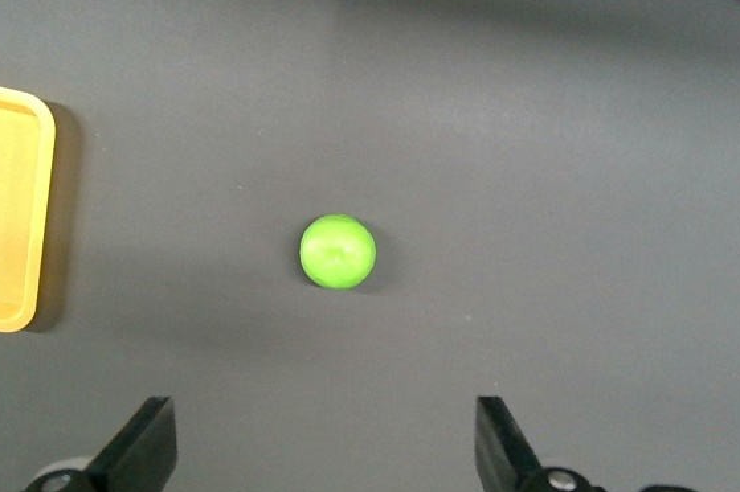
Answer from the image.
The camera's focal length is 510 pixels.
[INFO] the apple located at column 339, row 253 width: 76 millimeters
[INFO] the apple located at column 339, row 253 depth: 494 millimeters
